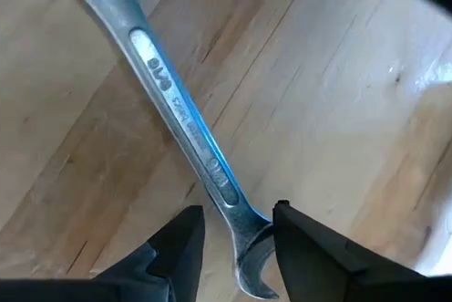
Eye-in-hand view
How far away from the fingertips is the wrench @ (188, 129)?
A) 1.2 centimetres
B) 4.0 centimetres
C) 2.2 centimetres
B) 4.0 centimetres
